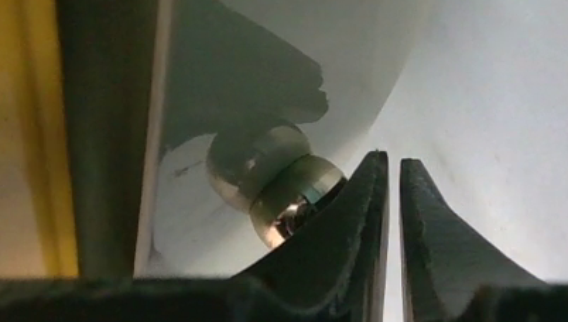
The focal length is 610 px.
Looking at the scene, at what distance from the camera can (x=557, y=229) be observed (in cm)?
16.5

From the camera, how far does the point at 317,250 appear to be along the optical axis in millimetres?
89

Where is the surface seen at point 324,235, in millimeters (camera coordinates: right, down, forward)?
(7, 11, 95)

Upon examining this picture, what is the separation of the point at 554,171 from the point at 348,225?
0.083 m

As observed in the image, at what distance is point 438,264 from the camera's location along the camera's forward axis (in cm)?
8.1

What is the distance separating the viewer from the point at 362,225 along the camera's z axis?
9.9cm

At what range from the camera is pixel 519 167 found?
0.163m

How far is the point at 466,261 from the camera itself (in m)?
0.081

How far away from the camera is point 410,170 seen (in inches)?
4.98

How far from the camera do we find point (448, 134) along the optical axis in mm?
177

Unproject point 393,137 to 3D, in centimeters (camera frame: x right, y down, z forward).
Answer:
(3.6, -0.8, 19.7)

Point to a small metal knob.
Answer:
[280,181]

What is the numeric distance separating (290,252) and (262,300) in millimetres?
51

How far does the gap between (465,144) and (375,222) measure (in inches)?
3.19
